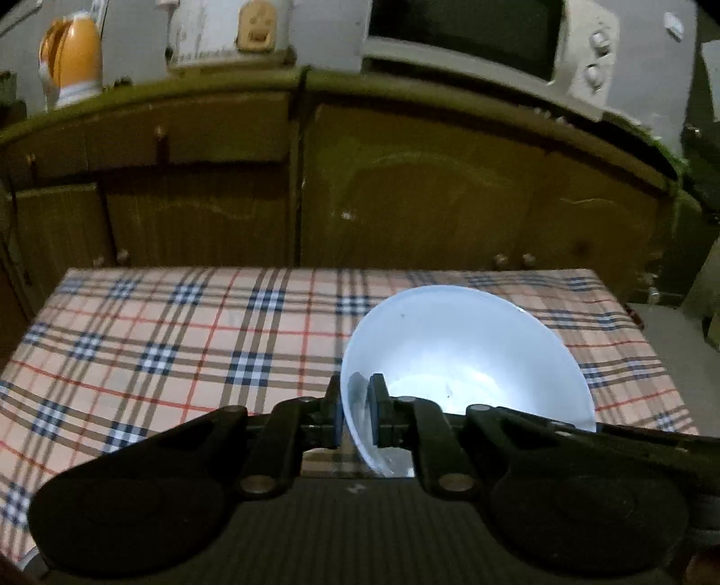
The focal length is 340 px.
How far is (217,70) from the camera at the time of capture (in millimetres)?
466

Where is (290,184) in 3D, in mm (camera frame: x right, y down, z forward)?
(-106, -191, 491)

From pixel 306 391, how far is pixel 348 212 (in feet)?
1.04

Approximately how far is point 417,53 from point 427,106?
4.59 inches

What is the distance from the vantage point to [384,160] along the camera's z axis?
1.514 ft

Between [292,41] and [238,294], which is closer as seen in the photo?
[238,294]

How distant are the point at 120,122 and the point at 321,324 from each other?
1.500 feet

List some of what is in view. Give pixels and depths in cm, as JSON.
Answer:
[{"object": "plaid tablecloth", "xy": [179, 341], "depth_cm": 31.5}, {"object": "microwave", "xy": [473, 40], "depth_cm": 39.0}, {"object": "white bowl", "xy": [463, 355], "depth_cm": 19.5}]

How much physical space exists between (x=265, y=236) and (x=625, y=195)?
681 mm

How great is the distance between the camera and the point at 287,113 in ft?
1.31

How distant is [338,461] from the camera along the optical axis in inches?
9.72

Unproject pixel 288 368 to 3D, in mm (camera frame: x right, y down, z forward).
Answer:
(-67, 58, 311)

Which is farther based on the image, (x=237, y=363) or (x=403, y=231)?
(x=403, y=231)

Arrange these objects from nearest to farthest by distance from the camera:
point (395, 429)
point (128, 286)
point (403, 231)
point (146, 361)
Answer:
point (395, 429)
point (146, 361)
point (128, 286)
point (403, 231)

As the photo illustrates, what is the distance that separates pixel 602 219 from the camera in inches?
19.86

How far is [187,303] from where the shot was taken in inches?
14.05

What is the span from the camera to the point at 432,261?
1.862ft

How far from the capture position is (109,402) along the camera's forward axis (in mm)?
244
